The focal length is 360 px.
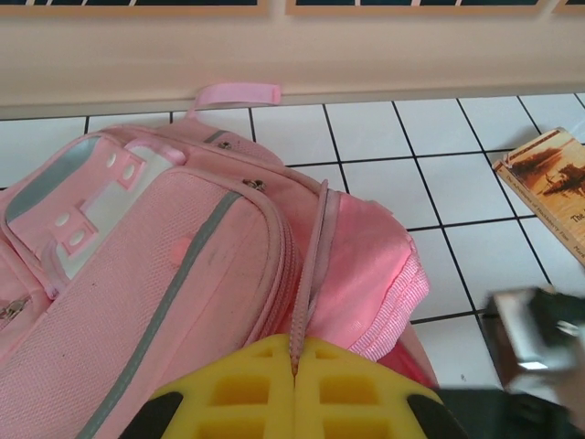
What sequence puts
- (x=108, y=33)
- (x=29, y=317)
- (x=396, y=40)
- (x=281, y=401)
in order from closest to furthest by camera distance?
(x=281, y=401) < (x=29, y=317) < (x=108, y=33) < (x=396, y=40)

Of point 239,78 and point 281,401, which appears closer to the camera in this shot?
point 281,401

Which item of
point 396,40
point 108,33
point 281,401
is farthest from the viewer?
point 396,40

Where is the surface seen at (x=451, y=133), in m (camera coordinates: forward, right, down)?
(0.486, 0.216, -0.120)

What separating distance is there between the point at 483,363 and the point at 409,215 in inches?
6.64

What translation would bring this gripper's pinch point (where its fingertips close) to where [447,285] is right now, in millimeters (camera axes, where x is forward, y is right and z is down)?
(288, 165, 34)

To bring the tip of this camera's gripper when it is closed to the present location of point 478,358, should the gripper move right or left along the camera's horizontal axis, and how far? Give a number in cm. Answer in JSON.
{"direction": "right", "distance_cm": 18.1}

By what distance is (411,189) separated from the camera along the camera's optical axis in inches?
17.17

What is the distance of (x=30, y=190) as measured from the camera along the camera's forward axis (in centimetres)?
35.9

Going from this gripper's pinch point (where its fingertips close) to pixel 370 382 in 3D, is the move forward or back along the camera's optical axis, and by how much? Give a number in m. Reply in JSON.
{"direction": "back", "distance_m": 0.024}

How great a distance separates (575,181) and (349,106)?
0.293 m

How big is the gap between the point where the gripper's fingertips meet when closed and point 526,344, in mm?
128

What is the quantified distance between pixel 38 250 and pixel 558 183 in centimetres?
57.3

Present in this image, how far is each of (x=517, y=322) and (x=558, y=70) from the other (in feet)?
1.851

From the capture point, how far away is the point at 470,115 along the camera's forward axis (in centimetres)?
50.6

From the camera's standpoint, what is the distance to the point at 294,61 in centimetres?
46.1

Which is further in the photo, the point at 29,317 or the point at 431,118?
the point at 431,118

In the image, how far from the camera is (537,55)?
0.518 m

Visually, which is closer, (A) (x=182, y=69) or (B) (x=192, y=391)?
(B) (x=192, y=391)

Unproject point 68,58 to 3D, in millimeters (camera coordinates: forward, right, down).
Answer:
(410, -255, -186)

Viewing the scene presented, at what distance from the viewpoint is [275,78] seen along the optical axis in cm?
47.7

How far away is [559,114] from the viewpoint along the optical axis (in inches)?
20.66

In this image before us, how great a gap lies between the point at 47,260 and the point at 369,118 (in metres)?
0.404

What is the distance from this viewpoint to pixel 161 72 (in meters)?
0.443

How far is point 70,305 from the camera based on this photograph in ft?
0.896

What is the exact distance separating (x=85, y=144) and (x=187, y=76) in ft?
0.508

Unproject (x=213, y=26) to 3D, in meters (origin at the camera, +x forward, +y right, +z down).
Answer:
(0.407, -0.088, -0.220)
